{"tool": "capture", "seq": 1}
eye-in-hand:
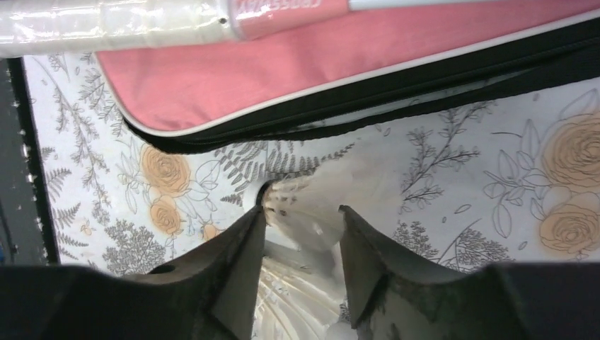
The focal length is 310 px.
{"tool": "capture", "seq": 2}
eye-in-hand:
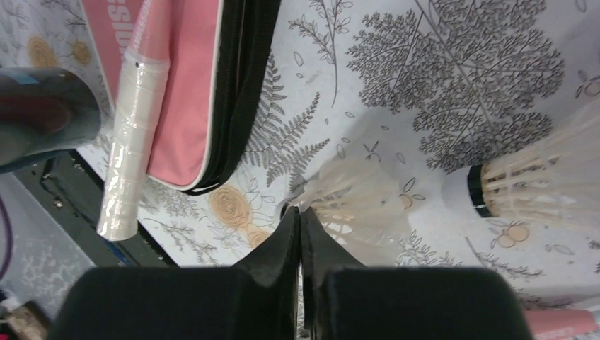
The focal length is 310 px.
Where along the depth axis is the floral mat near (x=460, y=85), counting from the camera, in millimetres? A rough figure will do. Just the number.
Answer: 148
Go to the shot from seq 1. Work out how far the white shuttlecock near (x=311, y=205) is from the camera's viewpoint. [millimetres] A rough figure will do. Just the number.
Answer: 161
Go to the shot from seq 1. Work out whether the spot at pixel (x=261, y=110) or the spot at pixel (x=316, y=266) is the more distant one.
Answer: spot at pixel (x=316, y=266)
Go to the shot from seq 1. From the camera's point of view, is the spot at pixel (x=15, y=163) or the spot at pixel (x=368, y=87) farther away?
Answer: spot at pixel (x=15, y=163)
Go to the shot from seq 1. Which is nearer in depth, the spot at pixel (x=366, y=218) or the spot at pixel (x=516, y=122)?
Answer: spot at pixel (x=516, y=122)
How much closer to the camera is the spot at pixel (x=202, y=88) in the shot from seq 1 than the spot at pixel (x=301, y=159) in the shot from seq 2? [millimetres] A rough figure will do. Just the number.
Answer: 49
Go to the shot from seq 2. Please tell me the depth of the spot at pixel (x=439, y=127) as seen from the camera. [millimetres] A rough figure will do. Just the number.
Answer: 159
